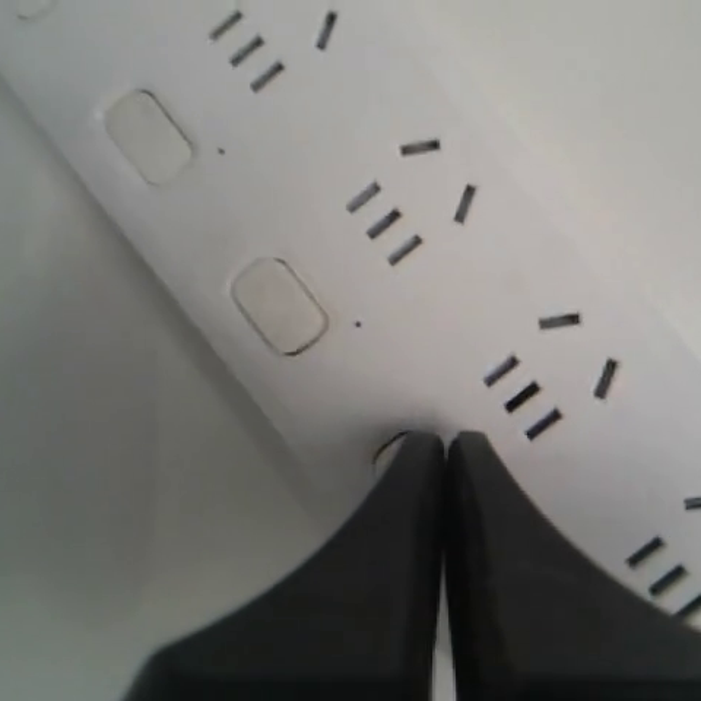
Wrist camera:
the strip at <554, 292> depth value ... 131 millimeters
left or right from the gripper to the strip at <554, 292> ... right
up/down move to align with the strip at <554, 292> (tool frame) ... up by 32 millimeters
